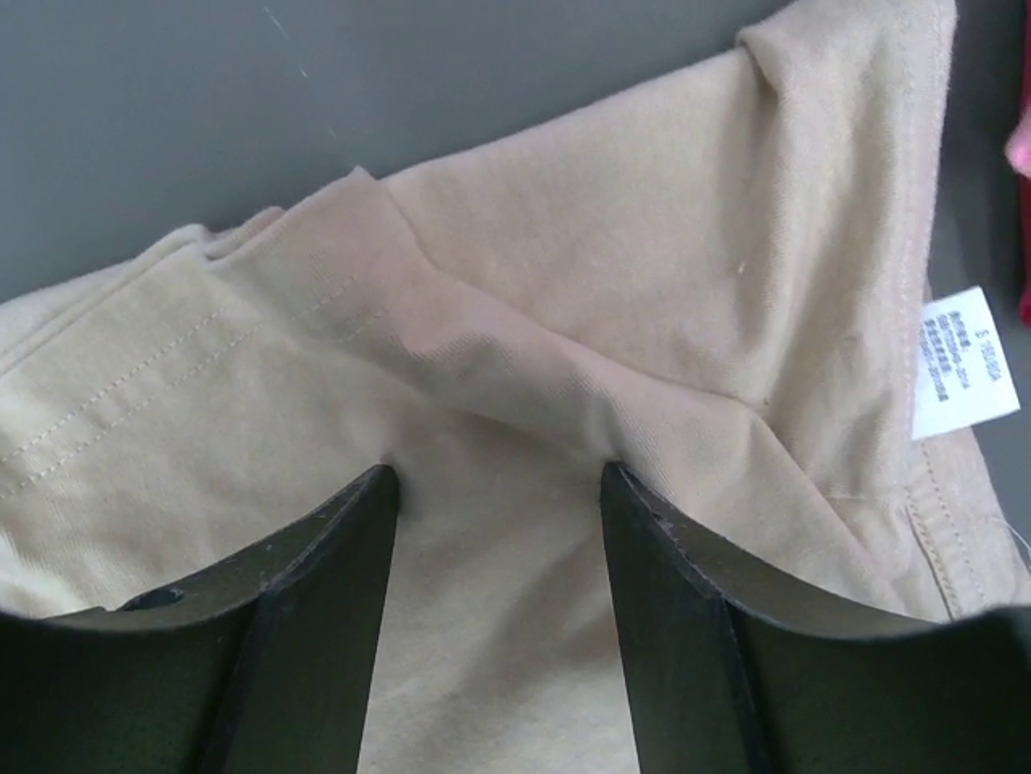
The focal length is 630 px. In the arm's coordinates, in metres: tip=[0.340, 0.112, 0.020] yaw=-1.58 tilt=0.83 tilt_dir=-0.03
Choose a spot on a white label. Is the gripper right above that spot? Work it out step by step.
White label: at (964, 386)
Going straight down, the gripper lands at: (499, 478)
Offset right in the image: about 0.105 m
Offset up in the image: about 0.022 m
Image right, in the arm's axes = (cos(yaw), sin(yaw)) = (cos(-1.58), sin(-1.58)) = (-0.009, -1.000)
Image up, in the arm's axes = (-sin(yaw), cos(yaw)) = (1.000, -0.009)
Move = offset right * image right + offset up * image up = 0.105 * (-0.009, -1.000) + 0.022 * (1.000, -0.009) = (0.021, -0.105) m
Goal = tip + move = (0.340, 0.112) + (0.021, -0.105) = (0.361, 0.007) m
Distance to move = sqrt(0.021^2 + (-0.105)^2) = 0.107 m
Lined up (within 0.02 m)? 0.107 >= 0.02, so no
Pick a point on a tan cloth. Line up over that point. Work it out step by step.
Tan cloth: at (667, 281)
Going straight down, the gripper lands at: (499, 478)
Offset right in the image: about 0.040 m
Offset up in the image: about 0.046 m
Image right, in the arm's axes = (cos(yaw), sin(yaw)) = (cos(-1.58), sin(-1.58)) = (-0.009, -1.000)
Image up, in the arm's axes = (-sin(yaw), cos(yaw)) = (1.000, -0.009)
Move = offset right * image right + offset up * image up = 0.040 * (-0.009, -1.000) + 0.046 * (1.000, -0.009) = (0.046, -0.040) m
Goal = tip + move = (0.340, 0.112) + (0.046, -0.040) = (0.386, 0.072) m
Distance to move = sqrt(0.046^2 + (-0.040)^2) = 0.061 m
Lined up to begin with (within 0.02 m)? 0.061 >= 0.02, so no
